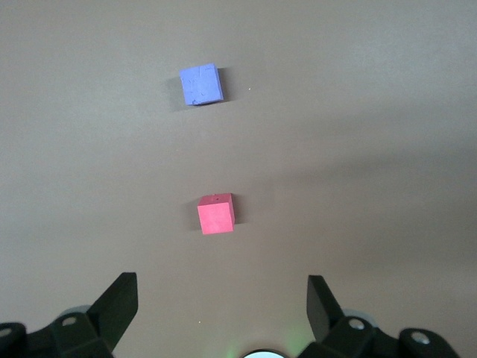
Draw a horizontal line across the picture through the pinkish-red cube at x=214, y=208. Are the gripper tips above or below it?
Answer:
The gripper tips appear below the pinkish-red cube at x=214, y=208 in the picture.
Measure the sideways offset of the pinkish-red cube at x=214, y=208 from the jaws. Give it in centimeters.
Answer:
The lateral move that lines the hand up with the pinkish-red cube at x=214, y=208 is 4.0 cm to the left.
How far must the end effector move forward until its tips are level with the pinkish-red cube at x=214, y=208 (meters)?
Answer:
Measured along the approach axis, the fingertips are short of the pinkish-red cube at x=214, y=208 by 0.379 m.
